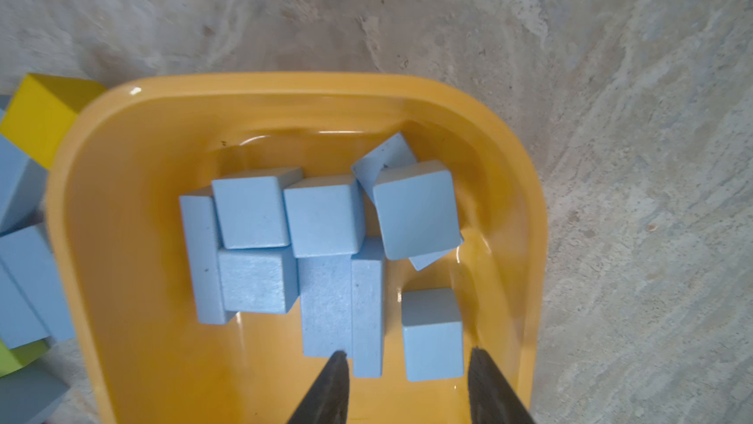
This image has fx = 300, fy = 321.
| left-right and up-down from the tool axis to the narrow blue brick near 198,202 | left by 95 mm; up by 24 mm |
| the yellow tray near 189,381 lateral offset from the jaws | left by 112 mm |
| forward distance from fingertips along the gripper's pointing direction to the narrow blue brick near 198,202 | 53 mm |
